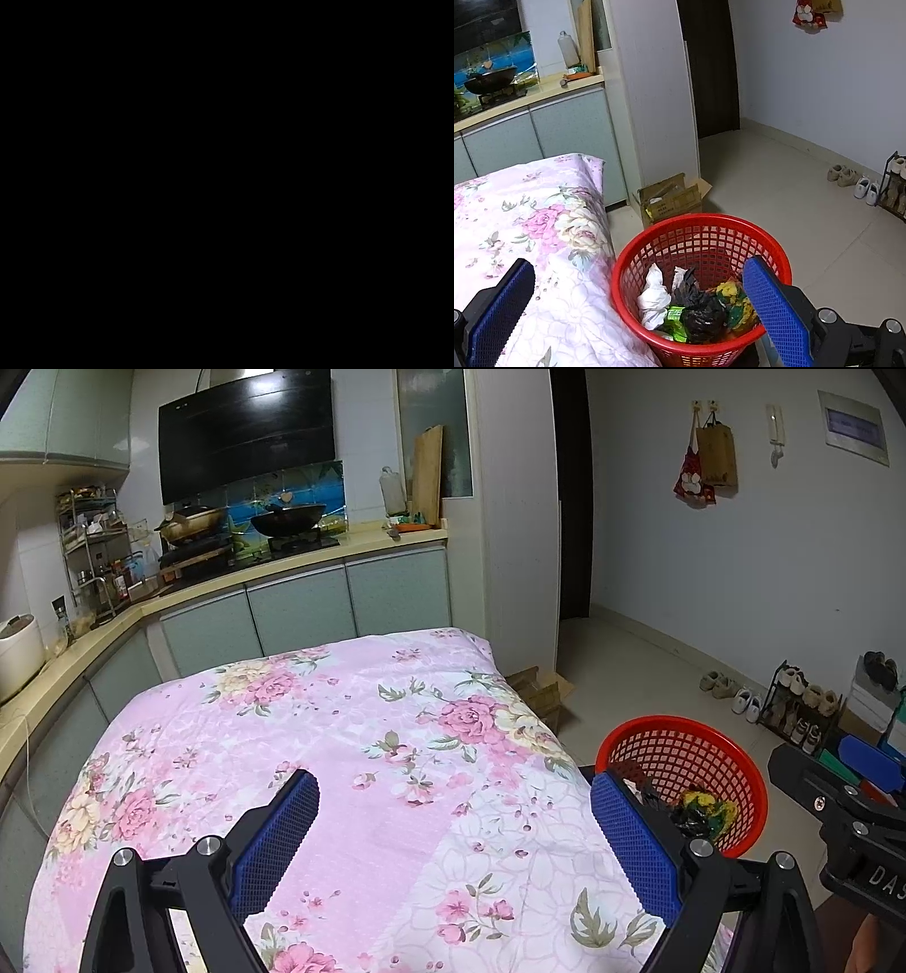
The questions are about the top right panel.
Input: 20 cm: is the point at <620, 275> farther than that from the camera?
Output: Yep.
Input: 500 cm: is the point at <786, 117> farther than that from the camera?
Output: Nope.
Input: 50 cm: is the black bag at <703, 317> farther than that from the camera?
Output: Nope.
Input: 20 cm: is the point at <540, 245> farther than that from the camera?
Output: Yep.
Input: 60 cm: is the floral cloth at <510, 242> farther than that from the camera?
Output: Nope.
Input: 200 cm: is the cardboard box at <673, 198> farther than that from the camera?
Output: Nope.
